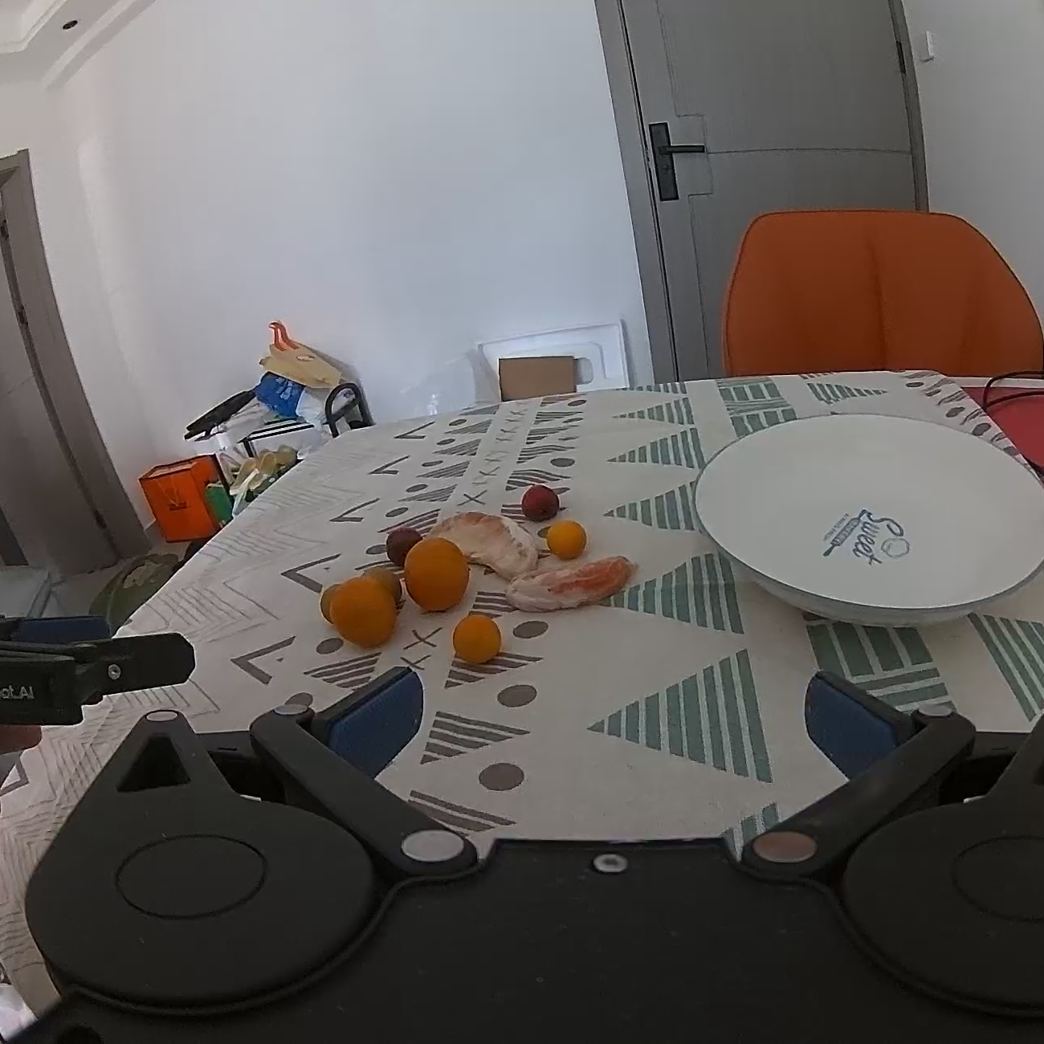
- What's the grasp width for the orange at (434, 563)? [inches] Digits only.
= 1.5
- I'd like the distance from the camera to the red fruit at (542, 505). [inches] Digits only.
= 15.4
